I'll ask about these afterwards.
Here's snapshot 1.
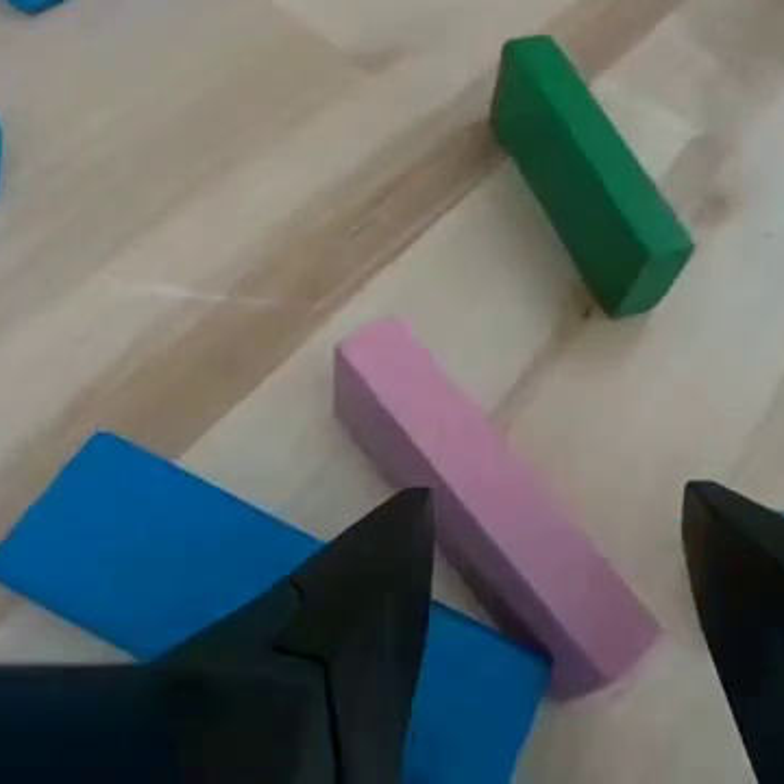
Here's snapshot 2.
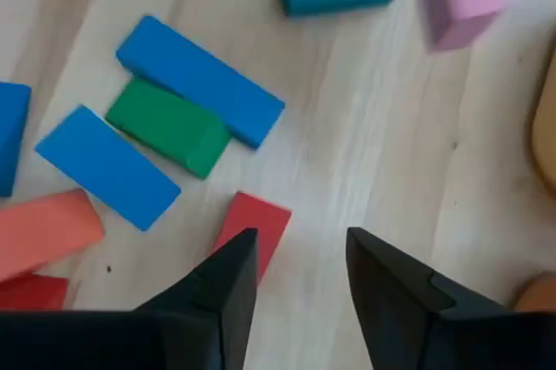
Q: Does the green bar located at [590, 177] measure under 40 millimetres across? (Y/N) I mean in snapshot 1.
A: Y.
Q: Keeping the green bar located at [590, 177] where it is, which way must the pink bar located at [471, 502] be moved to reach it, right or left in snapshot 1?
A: Right.
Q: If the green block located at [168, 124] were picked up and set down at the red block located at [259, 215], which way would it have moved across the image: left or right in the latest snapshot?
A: Right.
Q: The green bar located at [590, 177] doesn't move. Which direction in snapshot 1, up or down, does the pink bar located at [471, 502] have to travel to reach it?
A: Up.
